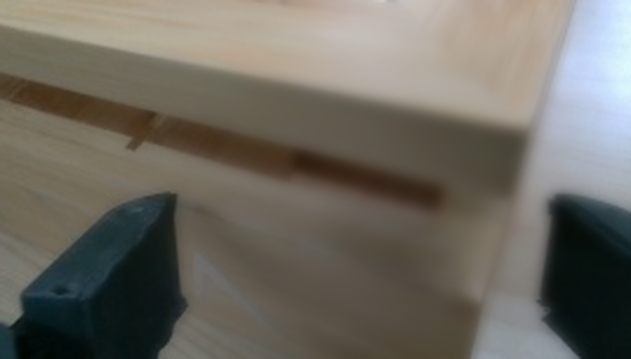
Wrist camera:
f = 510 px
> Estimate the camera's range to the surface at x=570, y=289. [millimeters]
86 millimeters
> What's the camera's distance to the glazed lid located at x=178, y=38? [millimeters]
75 millimeters
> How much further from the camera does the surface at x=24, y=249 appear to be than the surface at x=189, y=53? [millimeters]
128 millimeters
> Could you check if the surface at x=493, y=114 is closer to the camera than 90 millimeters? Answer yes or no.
yes
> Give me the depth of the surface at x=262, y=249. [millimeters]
106 millimeters
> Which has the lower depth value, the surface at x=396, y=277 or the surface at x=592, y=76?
the surface at x=396, y=277
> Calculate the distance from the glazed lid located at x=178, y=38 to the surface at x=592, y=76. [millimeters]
193 millimeters
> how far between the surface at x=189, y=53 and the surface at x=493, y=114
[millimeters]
42 millimeters
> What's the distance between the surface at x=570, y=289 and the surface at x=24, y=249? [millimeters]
195 millimeters
